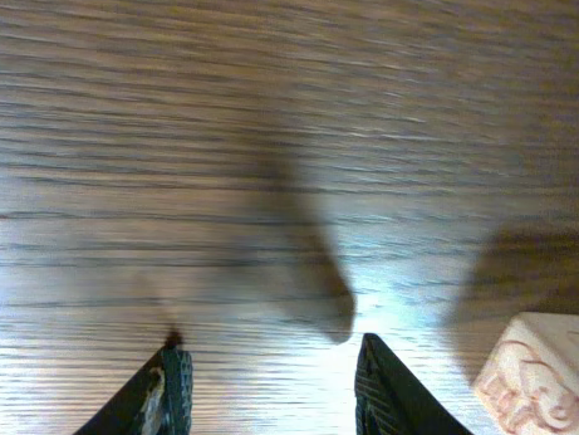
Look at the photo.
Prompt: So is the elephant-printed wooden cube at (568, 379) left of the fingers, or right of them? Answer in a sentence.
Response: Horizontally, the elephant-printed wooden cube at (568, 379) is offset from the gripper to the right.

